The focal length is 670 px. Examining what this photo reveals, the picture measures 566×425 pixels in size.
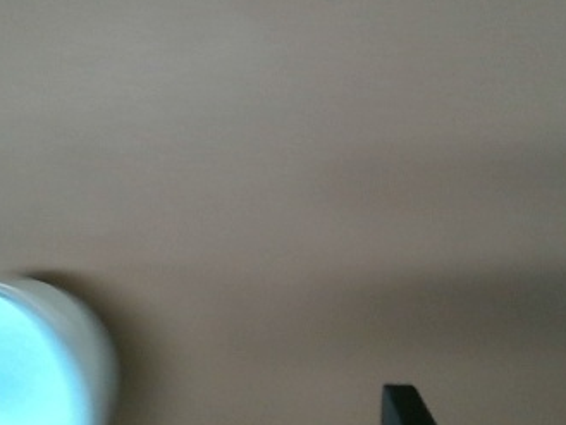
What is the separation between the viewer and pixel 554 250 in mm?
329

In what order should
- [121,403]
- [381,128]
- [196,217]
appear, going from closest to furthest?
1. [381,128]
2. [196,217]
3. [121,403]

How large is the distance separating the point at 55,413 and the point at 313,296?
150 mm

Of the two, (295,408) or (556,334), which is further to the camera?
(295,408)

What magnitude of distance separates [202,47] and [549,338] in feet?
0.736

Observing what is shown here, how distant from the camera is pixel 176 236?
35.8 centimetres

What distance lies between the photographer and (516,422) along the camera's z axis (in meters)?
0.344

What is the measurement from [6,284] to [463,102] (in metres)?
0.246

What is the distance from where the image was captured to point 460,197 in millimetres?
332

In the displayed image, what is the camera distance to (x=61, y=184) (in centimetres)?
36.3

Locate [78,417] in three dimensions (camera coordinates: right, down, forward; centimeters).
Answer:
(-10.3, 10.2, 33.5)

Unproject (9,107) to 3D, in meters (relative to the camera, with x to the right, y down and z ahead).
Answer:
(-0.154, -0.059, 0.361)

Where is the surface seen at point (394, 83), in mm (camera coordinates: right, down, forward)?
(55, -64, 328)

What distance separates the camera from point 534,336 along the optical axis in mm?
337

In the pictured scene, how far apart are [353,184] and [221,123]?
7.5 cm

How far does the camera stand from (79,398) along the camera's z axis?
330 mm

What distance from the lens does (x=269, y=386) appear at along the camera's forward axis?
36.2 centimetres

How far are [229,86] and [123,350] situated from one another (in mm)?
157

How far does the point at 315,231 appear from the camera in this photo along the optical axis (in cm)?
34.5

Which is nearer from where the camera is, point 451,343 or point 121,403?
point 451,343

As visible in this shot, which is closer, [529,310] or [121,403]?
[529,310]

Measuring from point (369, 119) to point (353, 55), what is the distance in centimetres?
3.3

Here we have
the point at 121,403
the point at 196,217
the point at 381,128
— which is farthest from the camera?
the point at 121,403
